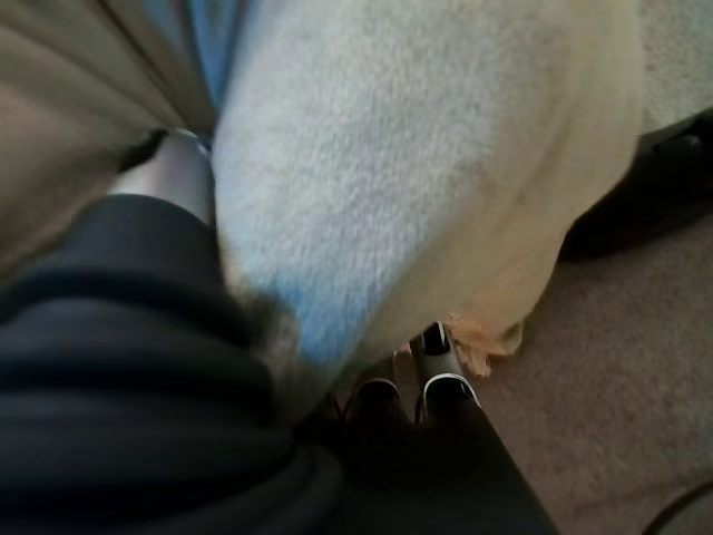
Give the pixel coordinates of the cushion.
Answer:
[423, 167]

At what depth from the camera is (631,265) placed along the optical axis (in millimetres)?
296

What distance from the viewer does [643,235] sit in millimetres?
294

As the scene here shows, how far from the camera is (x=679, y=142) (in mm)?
258

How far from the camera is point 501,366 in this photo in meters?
0.311
